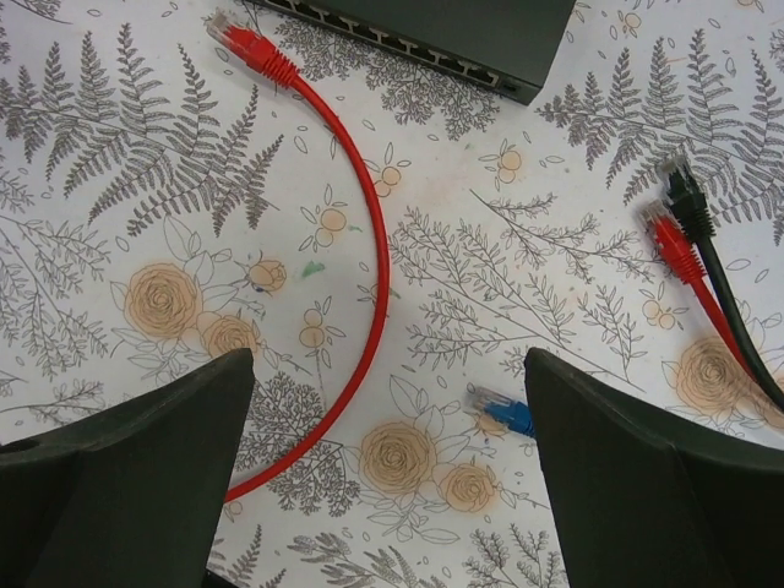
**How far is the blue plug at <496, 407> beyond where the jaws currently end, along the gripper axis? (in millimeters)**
32 mm

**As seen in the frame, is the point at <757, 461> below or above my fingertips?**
Below

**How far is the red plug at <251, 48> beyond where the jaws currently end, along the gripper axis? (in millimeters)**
148 mm

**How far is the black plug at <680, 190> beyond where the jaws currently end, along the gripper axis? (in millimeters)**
107 mm

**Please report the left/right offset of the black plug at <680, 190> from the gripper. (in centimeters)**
Right by 13.9 cm

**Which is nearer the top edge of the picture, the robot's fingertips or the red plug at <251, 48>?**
The red plug at <251, 48>

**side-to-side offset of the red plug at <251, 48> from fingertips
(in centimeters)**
Left by 6.4 cm

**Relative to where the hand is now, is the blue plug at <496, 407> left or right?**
Right

